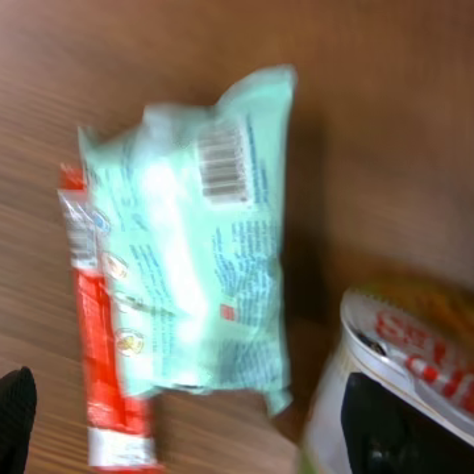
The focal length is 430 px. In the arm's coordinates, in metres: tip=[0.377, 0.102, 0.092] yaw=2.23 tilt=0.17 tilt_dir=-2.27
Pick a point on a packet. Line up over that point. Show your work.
Packet: at (117, 412)
Where the gripper would land: (194, 295)
Gap right in the image ≈ -0.037 m
Gap up in the image ≈ -0.075 m
Image right, in the arm's axes = (cos(yaw), sin(yaw)) = (cos(2.23), sin(2.23)) = (-0.612, 0.790)
Image up, in the arm's axes = (-sin(yaw), cos(yaw)) = (-0.790, -0.612)
Move = gap right * image right + gap up * image up = -0.037 * (-0.612, 0.790) + (-0.075) * (-0.790, -0.612) = (0.082, 0.017) m
New position = tip + move = (0.377, 0.102) + (0.082, 0.017) = (0.459, 0.119) m
Distance to move = sqrt(0.082^2 + 0.017^2) = 0.084 m
Lined up already (within 0.02 m)? 0.084 >= 0.02, so no
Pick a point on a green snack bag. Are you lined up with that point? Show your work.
Green snack bag: at (184, 177)
Where the gripper would land: (194, 295)
Gap right in the image ≈ -0.004 m
Gap up in the image ≈ 0.041 m
Image right, in the arm's axes = (cos(yaw), sin(yaw)) = (cos(2.23), sin(2.23)) = (-0.612, 0.790)
Image up, in the arm's axes = (-sin(yaw), cos(yaw)) = (-0.790, -0.612)
Move = gap right * image right + gap up * image up = -0.004 * (-0.612, 0.790) + 0.041 * (-0.790, -0.612) = (-0.030, -0.028) m
New position = tip + move = (0.377, 0.102) + (-0.030, -0.028) = (0.347, 0.074) m
Distance to move = sqrt((-0.030)^2 + (-0.028)^2) = 0.041 m
Lined up (within 0.02 m)? 0.041 >= 0.02, so no
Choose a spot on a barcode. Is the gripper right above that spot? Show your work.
Barcode: at (220, 140)
Where the gripper would land: (194, 295)
Gap right in the image ≈ 0.007 m
Gap up in the image ≈ 0.053 m
Image right, in the arm's axes = (cos(yaw), sin(yaw)) = (cos(2.23), sin(2.23)) = (-0.612, 0.790)
Image up, in the arm's axes = (-sin(yaw), cos(yaw)) = (-0.790, -0.612)
Move = gap right * image right + gap up * image up = 0.007 * (-0.612, 0.790) + 0.053 * (-0.790, -0.612) = (-0.046, -0.027) m
New position = tip + move = (0.377, 0.102) + (-0.046, -0.027) = (0.331, 0.075) m
Distance to move = sqrt((-0.046)^2 + (-0.027)^2) = 0.053 m
Lined up (within 0.02 m)? 0.053 >= 0.02, so no
